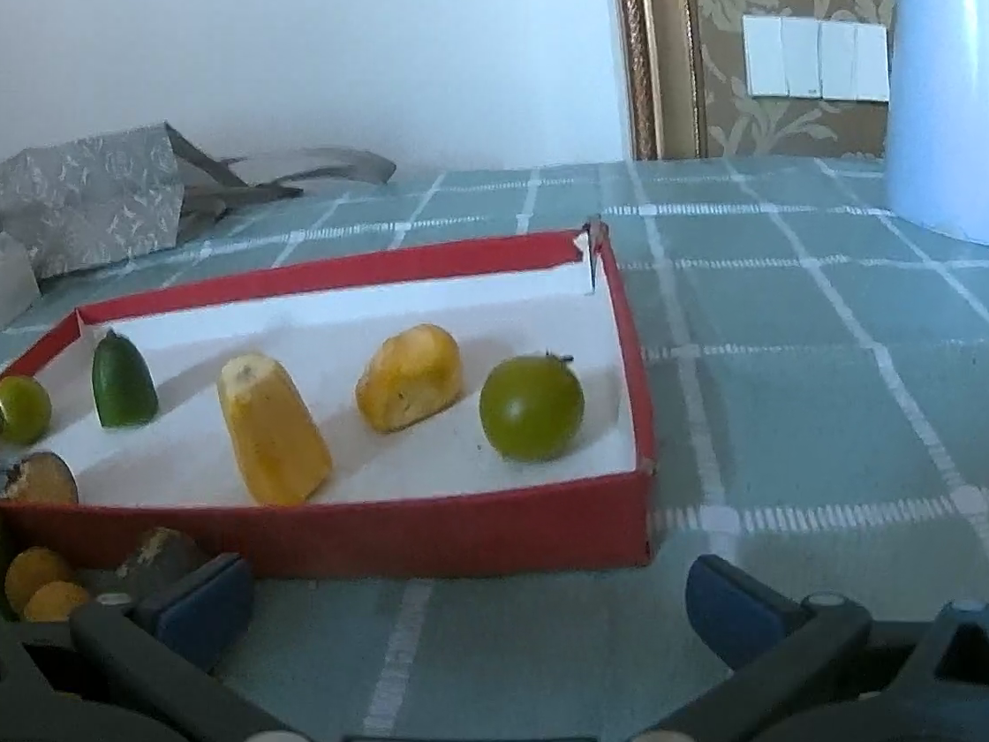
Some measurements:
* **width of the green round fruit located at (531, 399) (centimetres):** 3.5
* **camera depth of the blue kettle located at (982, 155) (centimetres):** 32.8
